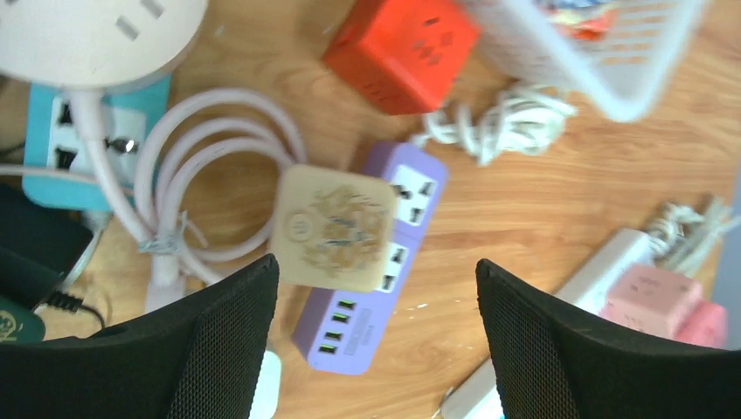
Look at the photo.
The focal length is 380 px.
Toward the pink plug @ (654, 297): does the cream cube plug @ (335, 205) go closer to the camera or farther from the camera?
a) closer
b) farther
b) farther

What's the horizontal direction, as seen in this image, that the pink plug @ (654, 297) should be moved to line up with the gripper?
a) right
b) left
b) left

When the pink plug @ (654, 297) is moved to the cream cube plug @ (335, 205), does it go right or left in the photo?
a) left
b) right
a) left

